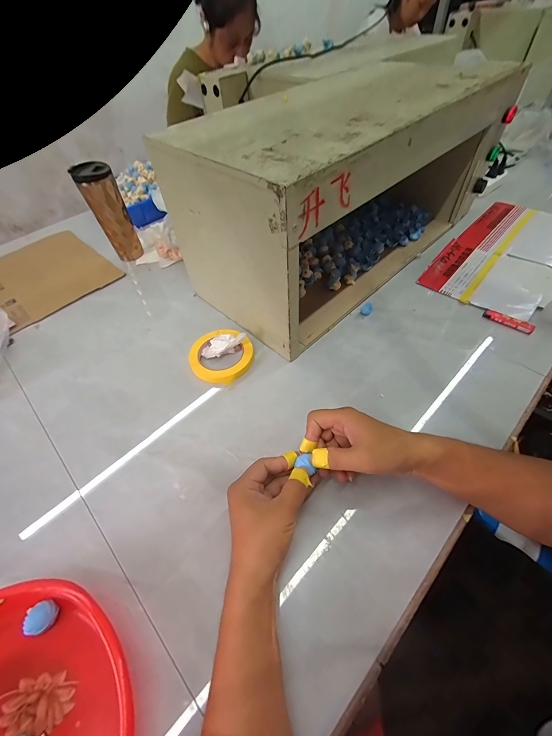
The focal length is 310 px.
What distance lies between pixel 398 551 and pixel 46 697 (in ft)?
1.24

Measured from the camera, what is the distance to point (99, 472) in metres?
0.43

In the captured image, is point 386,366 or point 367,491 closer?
point 367,491

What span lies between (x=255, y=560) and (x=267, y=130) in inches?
20.62

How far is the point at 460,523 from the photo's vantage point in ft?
1.20

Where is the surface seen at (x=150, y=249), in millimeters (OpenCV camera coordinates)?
(-313, -297, 762)

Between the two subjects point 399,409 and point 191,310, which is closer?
point 399,409

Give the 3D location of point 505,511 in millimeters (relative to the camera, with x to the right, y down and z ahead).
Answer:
(262, 164, 348)

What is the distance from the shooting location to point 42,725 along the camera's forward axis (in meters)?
0.28

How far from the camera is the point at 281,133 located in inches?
16.02

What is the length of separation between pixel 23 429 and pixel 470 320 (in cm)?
78.0

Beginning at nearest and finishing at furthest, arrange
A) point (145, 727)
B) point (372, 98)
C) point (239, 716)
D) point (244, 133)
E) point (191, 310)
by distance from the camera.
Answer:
point (239, 716) → point (145, 727) → point (244, 133) → point (372, 98) → point (191, 310)

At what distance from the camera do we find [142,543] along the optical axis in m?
0.37

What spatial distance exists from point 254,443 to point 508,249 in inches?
26.14

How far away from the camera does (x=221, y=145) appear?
387mm

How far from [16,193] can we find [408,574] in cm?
221.8

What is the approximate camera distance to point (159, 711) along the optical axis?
0.28m

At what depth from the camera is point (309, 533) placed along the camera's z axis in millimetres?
372

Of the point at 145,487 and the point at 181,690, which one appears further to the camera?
the point at 145,487

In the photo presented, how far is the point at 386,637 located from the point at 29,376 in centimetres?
65.0

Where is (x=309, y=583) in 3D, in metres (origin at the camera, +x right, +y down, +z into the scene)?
(0.037, 0.238, 0.337)

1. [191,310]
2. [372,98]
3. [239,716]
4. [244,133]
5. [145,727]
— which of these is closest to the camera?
[239,716]

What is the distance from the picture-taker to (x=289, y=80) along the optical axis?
0.62m
